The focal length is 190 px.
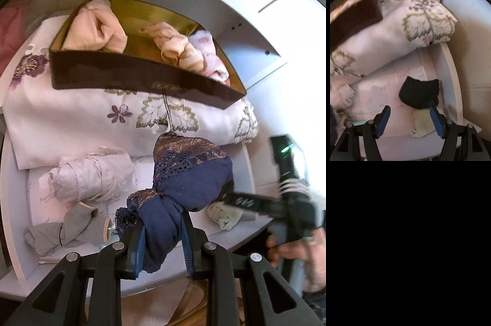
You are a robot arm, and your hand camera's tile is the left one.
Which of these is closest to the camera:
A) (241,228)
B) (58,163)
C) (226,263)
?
(226,263)

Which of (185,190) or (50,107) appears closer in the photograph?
(185,190)

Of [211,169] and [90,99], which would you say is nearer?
[211,169]

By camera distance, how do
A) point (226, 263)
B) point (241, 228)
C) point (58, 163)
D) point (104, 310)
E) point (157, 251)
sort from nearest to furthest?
1. point (104, 310)
2. point (226, 263)
3. point (157, 251)
4. point (58, 163)
5. point (241, 228)

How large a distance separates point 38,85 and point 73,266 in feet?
0.652

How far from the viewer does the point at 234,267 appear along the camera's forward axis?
6.0 centimetres

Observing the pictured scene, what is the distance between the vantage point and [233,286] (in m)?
0.045

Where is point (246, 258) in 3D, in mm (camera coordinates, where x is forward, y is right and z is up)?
(63, 39, -43)

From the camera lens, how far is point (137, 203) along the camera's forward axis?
0.105 metres

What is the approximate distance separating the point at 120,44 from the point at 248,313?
0.266 metres

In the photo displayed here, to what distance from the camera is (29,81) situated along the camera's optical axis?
0.465 feet

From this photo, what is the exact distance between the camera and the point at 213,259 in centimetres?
6.3

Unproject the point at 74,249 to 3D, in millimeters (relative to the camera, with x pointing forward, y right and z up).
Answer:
(210, -133, -127)

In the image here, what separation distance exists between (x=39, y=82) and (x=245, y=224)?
0.441 meters

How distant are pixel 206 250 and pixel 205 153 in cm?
7.0

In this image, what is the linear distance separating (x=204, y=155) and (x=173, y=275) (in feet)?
0.473

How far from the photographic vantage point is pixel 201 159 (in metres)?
0.116

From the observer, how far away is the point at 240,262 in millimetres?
61

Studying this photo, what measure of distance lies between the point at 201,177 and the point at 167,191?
24 mm

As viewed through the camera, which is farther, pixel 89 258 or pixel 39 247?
pixel 39 247

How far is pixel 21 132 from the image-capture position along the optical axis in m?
0.163

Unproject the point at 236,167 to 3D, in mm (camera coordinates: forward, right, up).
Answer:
(386, 174, -8)

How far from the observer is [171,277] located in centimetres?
16.7
